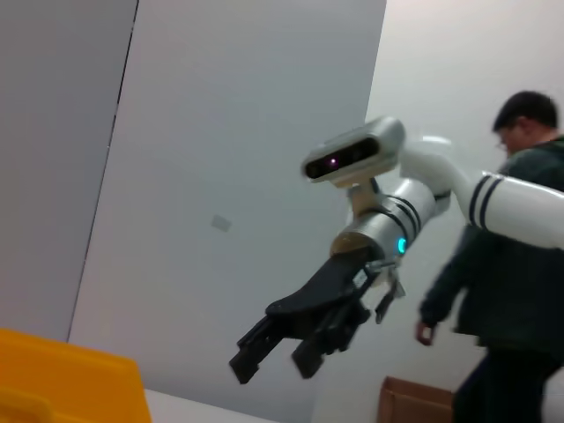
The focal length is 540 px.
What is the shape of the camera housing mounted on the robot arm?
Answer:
The camera housing is an elongated bar with rounded ends.
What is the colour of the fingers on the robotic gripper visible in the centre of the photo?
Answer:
Black
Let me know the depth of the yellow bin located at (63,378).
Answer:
Approx. 49.4cm.
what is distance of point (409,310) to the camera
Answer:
Approx. 265.2cm.
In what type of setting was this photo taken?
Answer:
Indoors, in a room with plain walls
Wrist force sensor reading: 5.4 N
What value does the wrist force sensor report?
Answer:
5.4 N
